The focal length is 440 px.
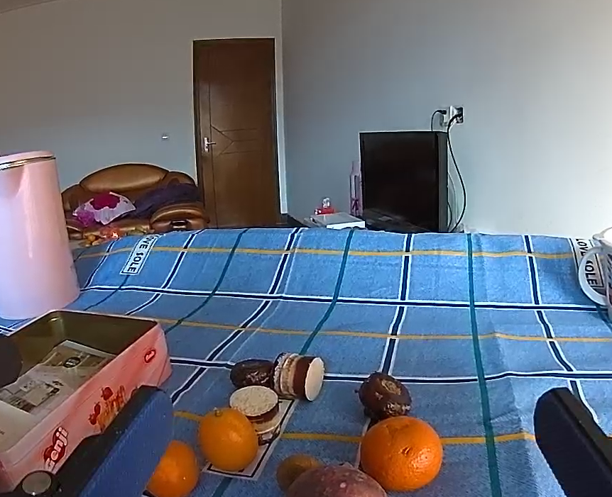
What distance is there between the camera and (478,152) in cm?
166.4

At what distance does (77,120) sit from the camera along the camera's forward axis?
3834 mm

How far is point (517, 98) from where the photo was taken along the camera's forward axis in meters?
1.395

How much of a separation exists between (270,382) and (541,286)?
1.101ft

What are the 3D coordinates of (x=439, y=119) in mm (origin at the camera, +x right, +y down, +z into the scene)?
(588, -585, 1833)

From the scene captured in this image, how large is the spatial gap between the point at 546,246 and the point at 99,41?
4.579 m

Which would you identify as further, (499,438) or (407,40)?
(407,40)

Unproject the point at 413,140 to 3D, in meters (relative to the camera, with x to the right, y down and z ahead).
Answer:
(0.460, -0.472, 1.819)

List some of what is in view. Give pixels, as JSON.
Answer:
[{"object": "open pink tin", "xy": [114, 400]}]

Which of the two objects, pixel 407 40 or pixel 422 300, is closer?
pixel 422 300

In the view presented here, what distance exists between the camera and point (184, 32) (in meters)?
4.027

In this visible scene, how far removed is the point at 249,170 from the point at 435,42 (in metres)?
3.055

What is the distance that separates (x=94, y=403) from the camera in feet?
0.867

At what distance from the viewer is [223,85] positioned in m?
4.341

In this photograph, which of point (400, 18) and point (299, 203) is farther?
point (299, 203)

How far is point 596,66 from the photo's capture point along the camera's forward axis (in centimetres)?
102.3

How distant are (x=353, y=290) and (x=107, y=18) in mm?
4542

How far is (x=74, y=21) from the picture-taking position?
3600 millimetres
